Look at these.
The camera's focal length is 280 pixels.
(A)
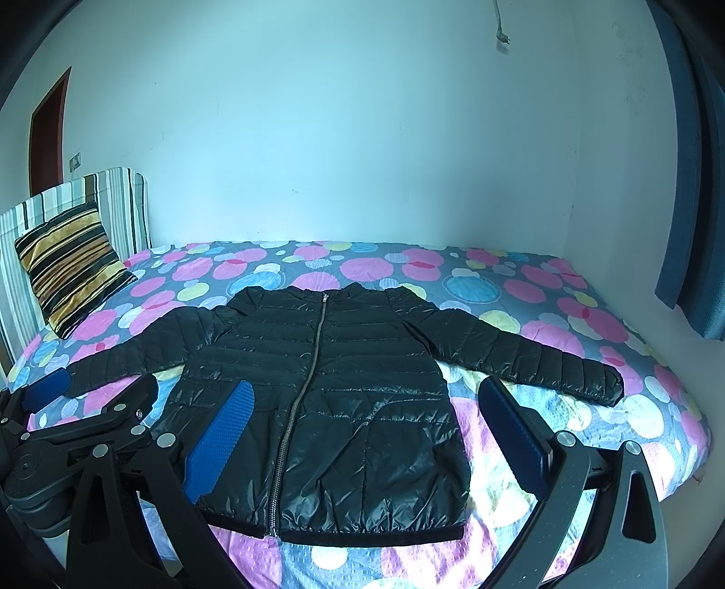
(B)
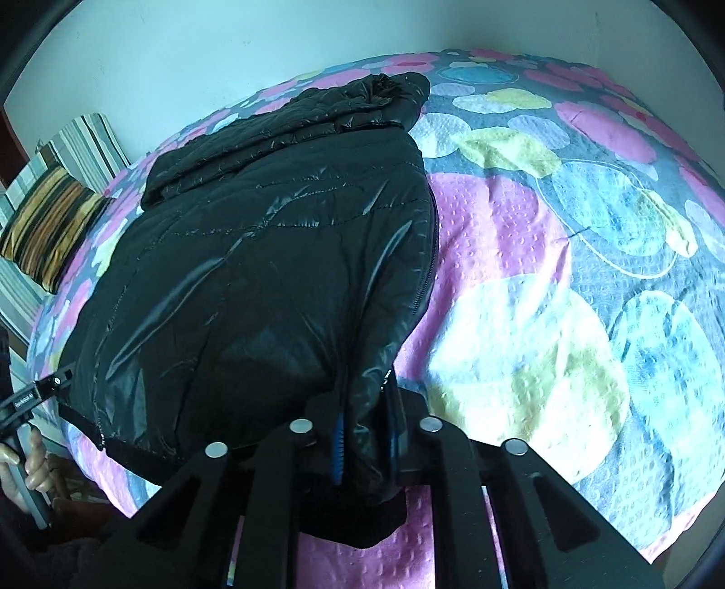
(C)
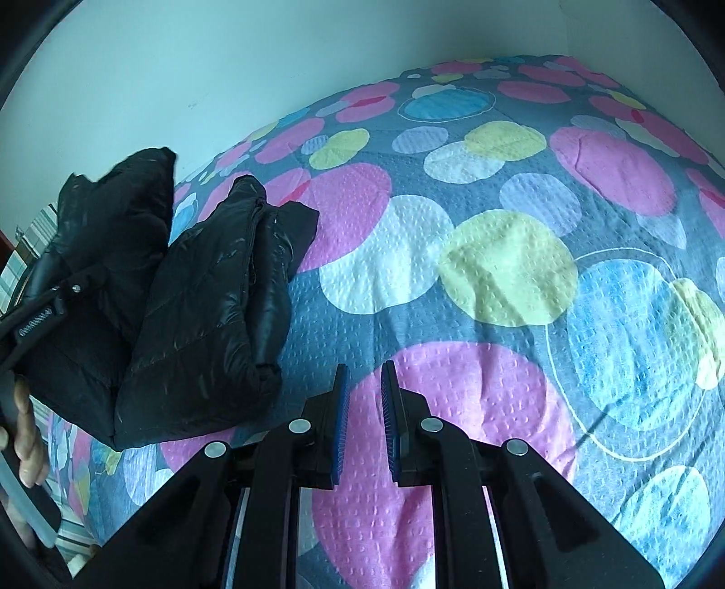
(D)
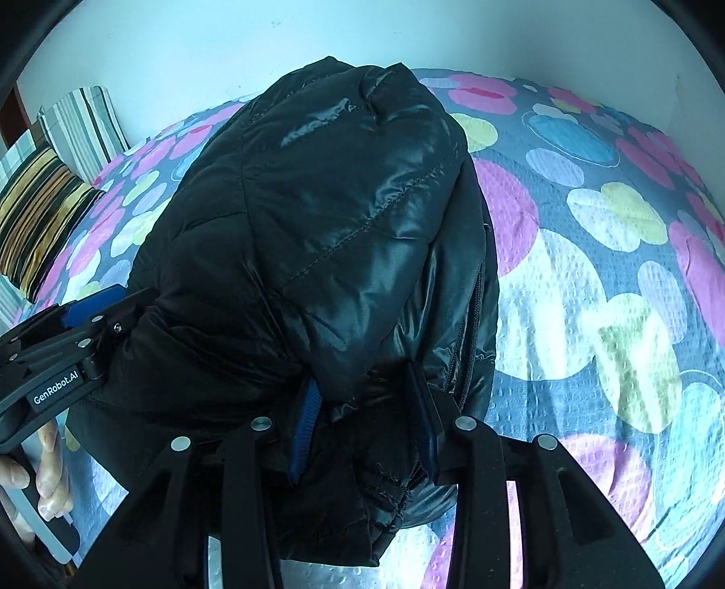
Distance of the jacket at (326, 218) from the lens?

9.5 centimeters.

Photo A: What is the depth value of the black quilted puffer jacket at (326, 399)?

34.1 centimeters.

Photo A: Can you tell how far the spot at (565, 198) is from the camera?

84.3 centimeters.

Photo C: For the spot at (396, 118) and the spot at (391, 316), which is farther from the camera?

The spot at (396, 118).

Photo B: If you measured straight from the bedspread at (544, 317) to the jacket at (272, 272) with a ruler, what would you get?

14.5 centimeters.

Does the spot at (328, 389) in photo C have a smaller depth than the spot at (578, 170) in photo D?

Yes.

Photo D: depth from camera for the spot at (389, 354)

10.5 centimeters.

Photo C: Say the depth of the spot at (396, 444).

6.9 centimeters.

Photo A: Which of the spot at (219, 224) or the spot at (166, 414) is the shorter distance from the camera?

The spot at (166, 414).

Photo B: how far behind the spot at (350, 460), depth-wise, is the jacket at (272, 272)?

7.0 centimeters.

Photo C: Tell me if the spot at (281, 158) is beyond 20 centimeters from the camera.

Yes.

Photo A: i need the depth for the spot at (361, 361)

42.4 centimeters.

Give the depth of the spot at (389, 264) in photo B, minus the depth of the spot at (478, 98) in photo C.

-19.2 centimeters.

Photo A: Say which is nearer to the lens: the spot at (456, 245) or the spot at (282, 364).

The spot at (282, 364).

